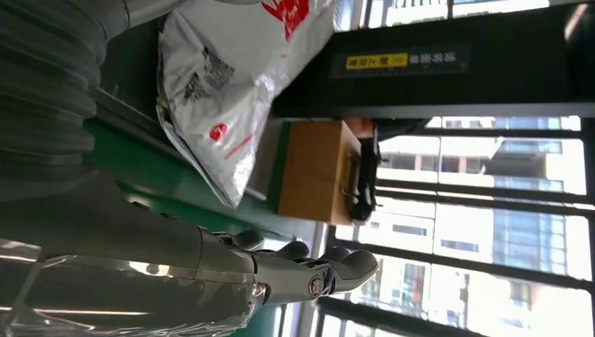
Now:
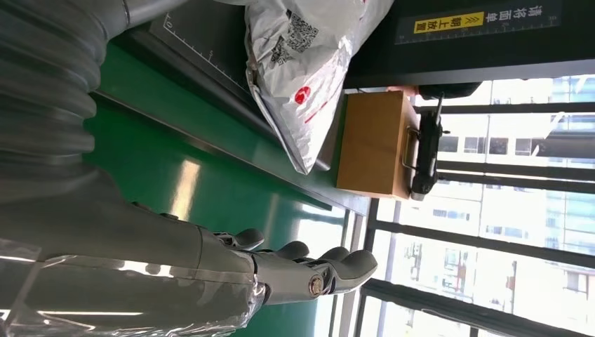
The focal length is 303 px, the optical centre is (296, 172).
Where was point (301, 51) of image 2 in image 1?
[218, 88]
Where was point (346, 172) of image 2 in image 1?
[288, 199]
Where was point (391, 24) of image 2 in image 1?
[326, 59]
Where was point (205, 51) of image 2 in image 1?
[111, 85]
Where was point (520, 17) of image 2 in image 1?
[438, 62]
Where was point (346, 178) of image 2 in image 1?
[288, 205]
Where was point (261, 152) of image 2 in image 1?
[186, 184]
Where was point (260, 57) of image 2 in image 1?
[172, 94]
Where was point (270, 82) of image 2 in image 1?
[181, 119]
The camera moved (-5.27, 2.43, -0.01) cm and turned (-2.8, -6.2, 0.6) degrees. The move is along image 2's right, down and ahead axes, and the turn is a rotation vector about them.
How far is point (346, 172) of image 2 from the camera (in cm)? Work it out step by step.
Match in image 1: (288, 199)
Lens distortion: small
Corrected for the turn = (288, 199) rotated by (2.8, 6.2, -0.6) degrees = (321, 184)
Disparity in x = 321 − 346 = -25 px
Pixels from centre = 321 − 296 = 25 px
Depth = (focal length × move right − pixels from centre × move ahead) / disparity = (303 × (-5.27) − 25 × (-0.01)) / (-25) = (-1596.81 − (-0.25)) / (-25) = -1596.56 / (-25) = 63.9 cm
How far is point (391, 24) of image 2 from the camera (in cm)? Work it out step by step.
Match in image 1: (326, 59)
Lens distortion: small
Corrected for the turn = (326, 59) rotated by (2.8, 6.2, -0.6) degrees = (359, 39)
Disparity in x = 359 − 391 = -32 px
Pixels from centre = 359 − 296 = 63 px
Depth = (focal length × move right − pixels from centre × move ahead) / disparity = (303 × (-5.27) − 63 × (-0.01)) / (-32) = (-1596.81 − (-0.63)) / (-32) = -1596.18 / (-32) = 49.9 cm
